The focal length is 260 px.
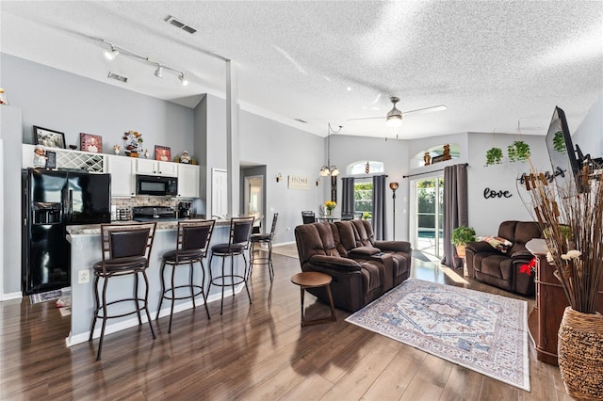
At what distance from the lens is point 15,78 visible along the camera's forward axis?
407 cm

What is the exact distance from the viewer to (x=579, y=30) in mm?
2191

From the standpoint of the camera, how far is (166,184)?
5312mm

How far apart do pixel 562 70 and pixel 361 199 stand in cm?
567

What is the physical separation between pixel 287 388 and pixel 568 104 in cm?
484

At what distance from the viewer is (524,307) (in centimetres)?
324

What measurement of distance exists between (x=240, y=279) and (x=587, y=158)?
14.3 feet

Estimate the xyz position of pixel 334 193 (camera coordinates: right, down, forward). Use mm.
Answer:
(1093, -238, 8711)

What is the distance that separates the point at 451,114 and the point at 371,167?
346cm

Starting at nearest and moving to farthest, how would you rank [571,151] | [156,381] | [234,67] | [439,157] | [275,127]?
[156,381] < [571,151] < [234,67] < [439,157] < [275,127]

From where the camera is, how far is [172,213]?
217 inches

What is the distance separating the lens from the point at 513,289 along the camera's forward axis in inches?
147

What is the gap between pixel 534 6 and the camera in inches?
80.0

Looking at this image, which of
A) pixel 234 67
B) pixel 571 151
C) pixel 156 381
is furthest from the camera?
pixel 234 67

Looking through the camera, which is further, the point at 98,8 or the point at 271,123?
the point at 271,123

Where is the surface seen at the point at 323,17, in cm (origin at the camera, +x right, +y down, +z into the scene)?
(22, -184, 261)

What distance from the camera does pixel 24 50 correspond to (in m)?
3.93

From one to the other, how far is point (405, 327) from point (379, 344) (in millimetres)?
477

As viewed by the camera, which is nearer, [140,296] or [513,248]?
[140,296]

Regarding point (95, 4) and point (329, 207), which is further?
point (329, 207)

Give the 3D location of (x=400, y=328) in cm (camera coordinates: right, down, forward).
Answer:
(104, 133, 271)

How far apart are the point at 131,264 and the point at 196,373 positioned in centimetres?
113

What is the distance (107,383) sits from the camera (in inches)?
73.2
